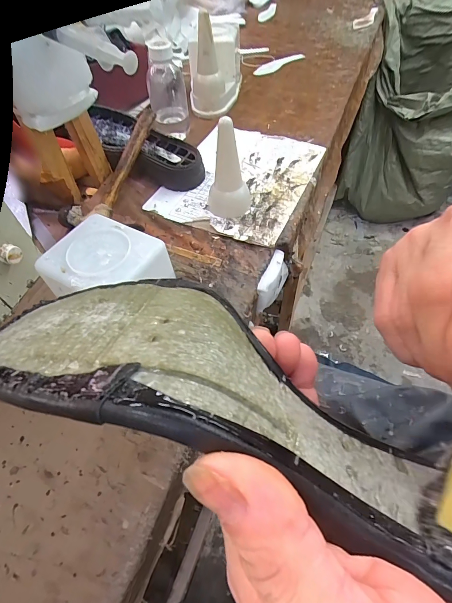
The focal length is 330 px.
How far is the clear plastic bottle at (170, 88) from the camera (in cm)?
63.2
